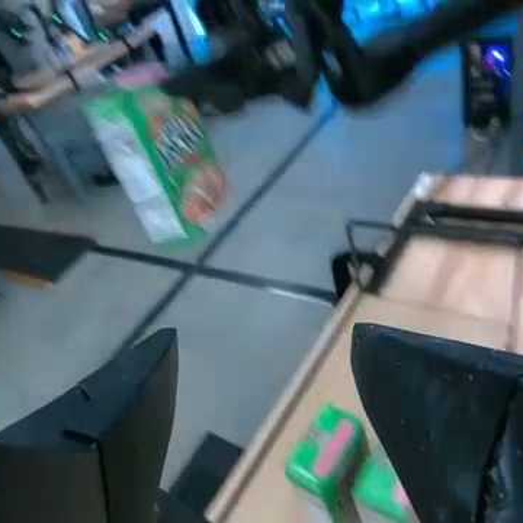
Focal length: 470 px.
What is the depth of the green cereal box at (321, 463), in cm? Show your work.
Real size ~ 5.9 cm
Edge pixels: (288, 459), (357, 468)
Size in the image = sqrt((357 - 288)**2 + (468 - 459)**2) = 70 px
Depth = focal length * real size / size in the image = 470 * 5.9 / 70 = 39.6 cm
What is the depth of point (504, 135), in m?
2.419
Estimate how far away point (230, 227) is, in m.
2.685
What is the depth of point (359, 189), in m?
2.524
